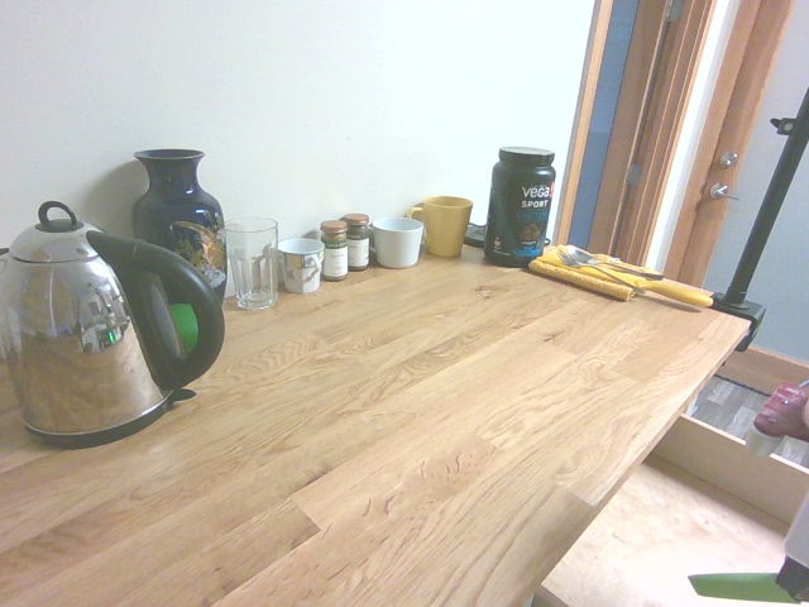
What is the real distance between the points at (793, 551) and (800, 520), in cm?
2.8
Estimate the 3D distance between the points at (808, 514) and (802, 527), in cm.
1.3
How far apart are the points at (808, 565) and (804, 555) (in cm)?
0.8
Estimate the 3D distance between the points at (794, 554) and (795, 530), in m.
0.020
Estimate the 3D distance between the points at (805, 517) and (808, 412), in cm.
9.5
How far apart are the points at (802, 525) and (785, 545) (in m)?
0.024
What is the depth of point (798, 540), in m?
0.373
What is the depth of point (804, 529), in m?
0.369
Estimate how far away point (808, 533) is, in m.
0.368
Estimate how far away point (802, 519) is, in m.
0.370
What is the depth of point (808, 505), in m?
0.367
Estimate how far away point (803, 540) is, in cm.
37.1
